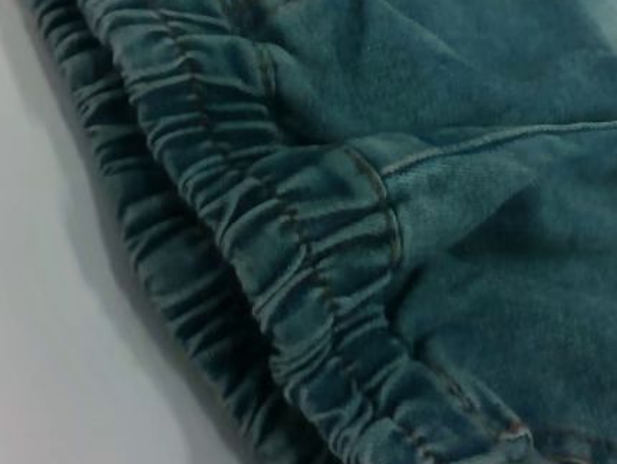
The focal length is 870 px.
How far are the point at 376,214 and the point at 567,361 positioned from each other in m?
0.076

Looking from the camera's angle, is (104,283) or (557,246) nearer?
(104,283)

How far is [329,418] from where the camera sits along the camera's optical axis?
18.7 centimetres

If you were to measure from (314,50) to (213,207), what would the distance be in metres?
0.063

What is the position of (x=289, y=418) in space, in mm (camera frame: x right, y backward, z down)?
(-4, -193, 41)

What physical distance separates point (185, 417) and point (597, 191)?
0.516ft

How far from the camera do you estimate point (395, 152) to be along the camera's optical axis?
0.720 feet

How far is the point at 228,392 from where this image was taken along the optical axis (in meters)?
0.191

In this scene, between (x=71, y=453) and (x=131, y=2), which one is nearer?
(x=71, y=453)

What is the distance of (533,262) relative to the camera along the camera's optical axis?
10.10 inches

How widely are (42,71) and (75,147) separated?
0.022 m

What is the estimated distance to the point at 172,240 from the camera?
7.85 inches

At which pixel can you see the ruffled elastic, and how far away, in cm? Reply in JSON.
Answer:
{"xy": [271, 244], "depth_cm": 19.1}

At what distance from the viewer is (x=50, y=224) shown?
19.3cm

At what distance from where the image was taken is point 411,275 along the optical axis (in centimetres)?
23.0

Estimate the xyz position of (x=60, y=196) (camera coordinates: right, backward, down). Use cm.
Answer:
(-5.6, -19.8, -0.8)

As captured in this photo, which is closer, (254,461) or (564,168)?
(254,461)

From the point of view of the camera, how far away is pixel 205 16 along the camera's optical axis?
0.728ft
